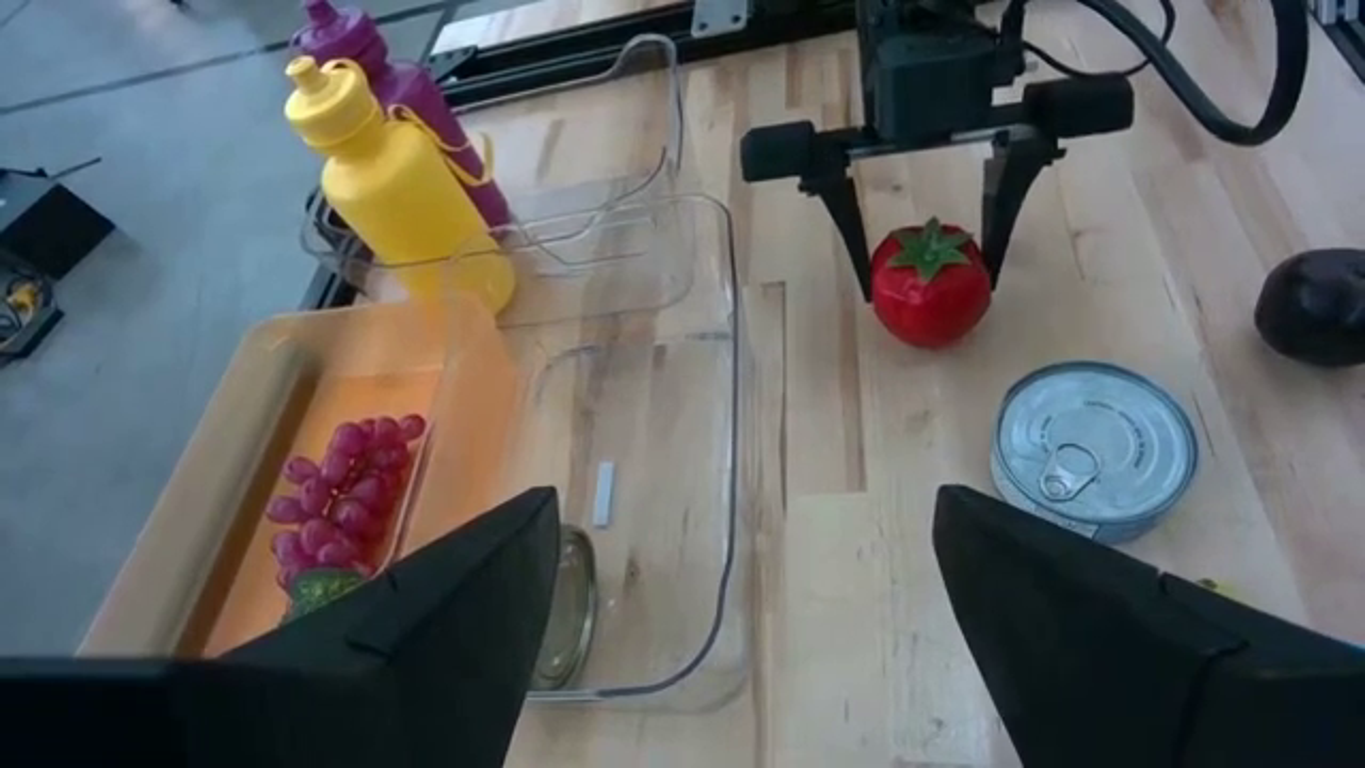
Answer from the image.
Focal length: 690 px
1. Give your best guess for how wide the tomato seen at [930, 278] is. (in inches) Format: JSON
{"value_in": 2.3}
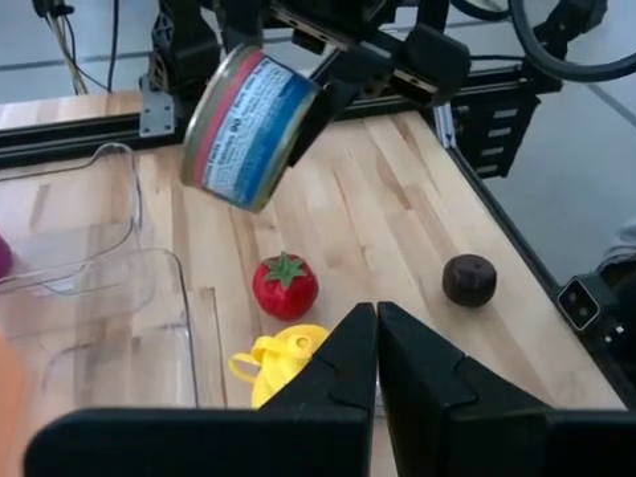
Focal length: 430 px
2. Give your best guess for how wide the dark round fruit seen at [468, 270] is. (in inches) Format: JSON
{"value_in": 2.1}
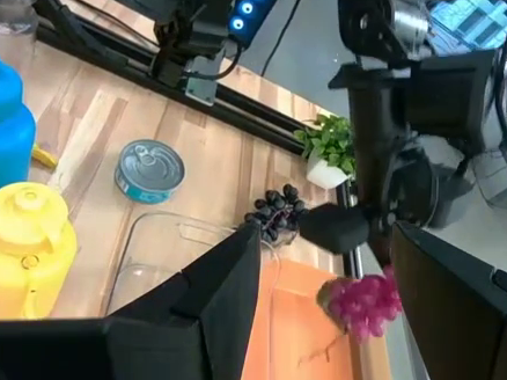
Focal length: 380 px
3. Give your best guess for how wide the small can seen at [149, 172] is. (in inches) Format: JSON
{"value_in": 3.2}
